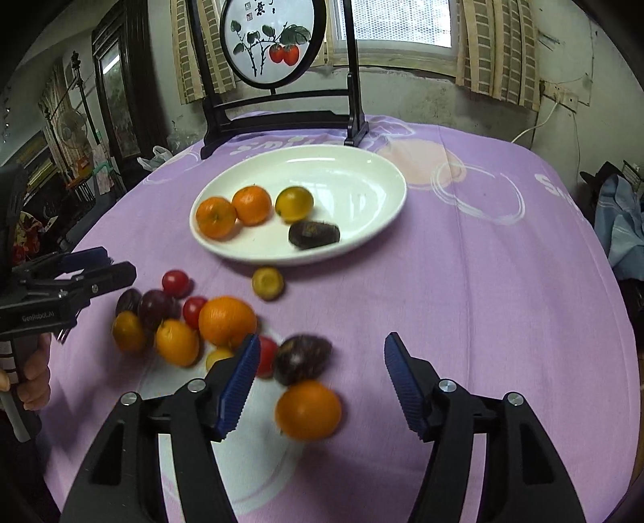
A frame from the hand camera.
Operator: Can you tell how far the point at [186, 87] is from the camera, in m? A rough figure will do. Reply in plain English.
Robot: Looking through the camera, the point at [186, 87] is about 0.76 metres away.
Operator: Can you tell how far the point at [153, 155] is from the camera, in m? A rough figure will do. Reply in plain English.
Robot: Looking through the camera, the point at [153, 155] is about 1.17 metres away.
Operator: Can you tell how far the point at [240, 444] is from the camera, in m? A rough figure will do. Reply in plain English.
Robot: Looking through the camera, the point at [240, 444] is about 0.13 metres away.
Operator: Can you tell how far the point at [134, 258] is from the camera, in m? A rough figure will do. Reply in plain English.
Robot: Looking through the camera, the point at [134, 258] is about 0.27 metres away.
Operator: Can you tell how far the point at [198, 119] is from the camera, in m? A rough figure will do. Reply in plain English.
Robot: Looking through the camera, the point at [198, 119] is about 1.13 metres away.
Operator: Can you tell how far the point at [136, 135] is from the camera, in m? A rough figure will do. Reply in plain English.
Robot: Looking through the camera, the point at [136, 135] is about 1.04 metres away.
